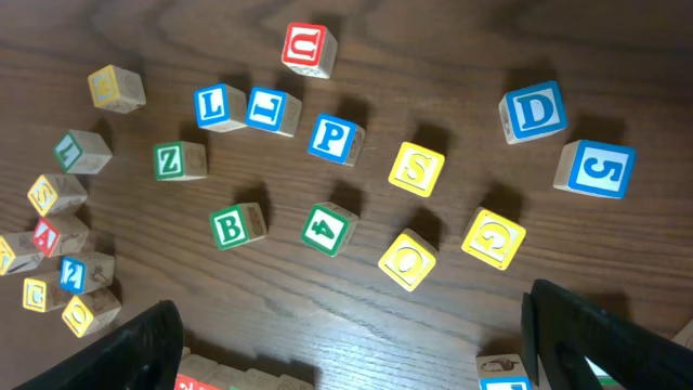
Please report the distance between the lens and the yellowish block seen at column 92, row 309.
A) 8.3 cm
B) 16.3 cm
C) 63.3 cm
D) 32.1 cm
D
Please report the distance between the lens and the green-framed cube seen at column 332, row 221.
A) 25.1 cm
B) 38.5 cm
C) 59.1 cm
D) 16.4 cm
A
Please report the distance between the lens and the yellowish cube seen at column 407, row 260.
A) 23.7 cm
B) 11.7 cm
A
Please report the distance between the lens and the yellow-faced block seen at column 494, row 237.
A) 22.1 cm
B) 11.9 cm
A
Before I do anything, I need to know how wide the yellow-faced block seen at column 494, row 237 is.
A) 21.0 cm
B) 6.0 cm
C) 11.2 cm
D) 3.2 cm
D
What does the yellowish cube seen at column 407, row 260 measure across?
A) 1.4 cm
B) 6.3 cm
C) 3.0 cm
C
